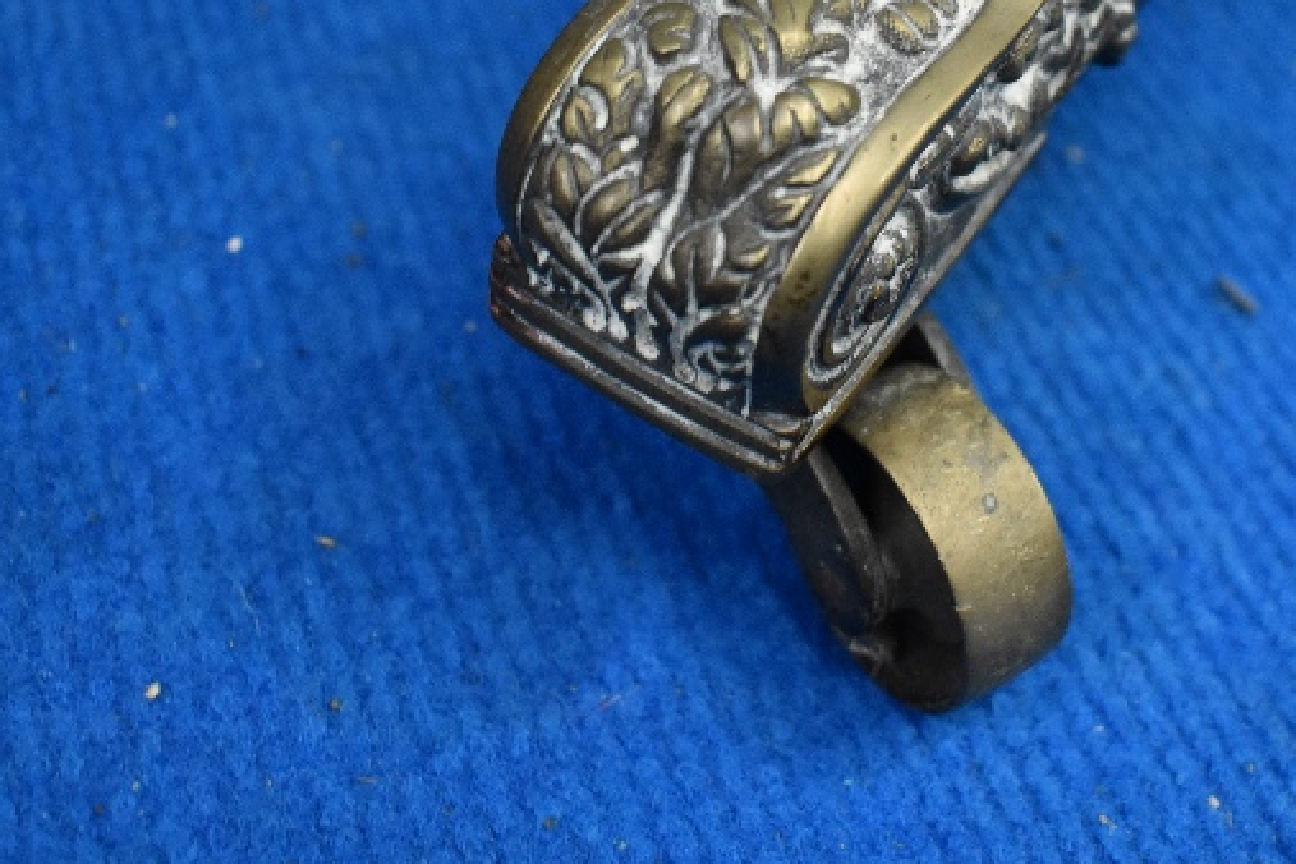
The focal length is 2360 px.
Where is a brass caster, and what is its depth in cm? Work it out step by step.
Location: (926, 535)
Endpoints: (880, 371), (977, 694)
Size in the image = sqrt((977 - 880)**2 + (694 - 371)**2) = 337 px
Physical size ~ 3.9 cm
Distance from the camera = focal length * physical size / size in the image = 2360 * 3.9 / 337 = 27.3 cm
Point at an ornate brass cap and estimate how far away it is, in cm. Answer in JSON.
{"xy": [832, 72], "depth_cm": 23.9}
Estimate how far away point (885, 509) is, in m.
0.273
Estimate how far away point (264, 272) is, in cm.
31.5
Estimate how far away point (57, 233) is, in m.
0.314
